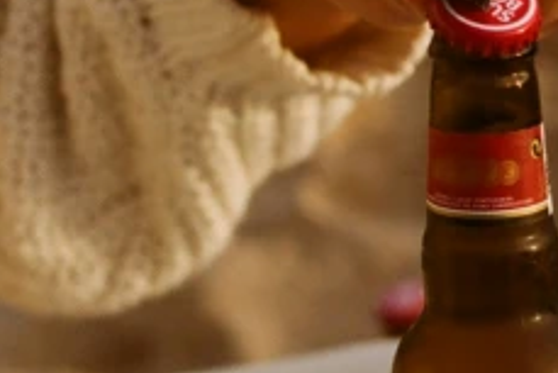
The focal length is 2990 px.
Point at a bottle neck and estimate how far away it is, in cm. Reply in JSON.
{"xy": [488, 191], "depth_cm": 81.9}
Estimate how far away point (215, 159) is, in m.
1.032
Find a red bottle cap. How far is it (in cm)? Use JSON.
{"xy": [493, 18], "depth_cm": 79.2}
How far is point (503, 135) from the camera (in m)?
0.816
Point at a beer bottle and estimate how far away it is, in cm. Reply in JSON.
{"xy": [488, 286], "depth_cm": 85.3}
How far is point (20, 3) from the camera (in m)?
1.002
